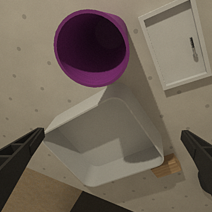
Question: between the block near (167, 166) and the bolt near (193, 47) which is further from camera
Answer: the block

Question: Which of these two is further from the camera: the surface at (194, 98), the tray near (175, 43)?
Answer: the surface at (194, 98)

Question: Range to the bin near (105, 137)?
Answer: approx. 14.4 inches

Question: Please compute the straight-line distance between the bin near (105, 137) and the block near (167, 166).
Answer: approx. 5.2 inches

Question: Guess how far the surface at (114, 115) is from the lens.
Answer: approx. 13.2 inches

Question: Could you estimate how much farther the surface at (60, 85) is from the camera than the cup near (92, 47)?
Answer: approx. 3.1 inches

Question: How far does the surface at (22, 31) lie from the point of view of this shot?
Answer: approx. 11.3 inches

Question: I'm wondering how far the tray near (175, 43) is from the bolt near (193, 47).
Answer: approx. 1.0 inches

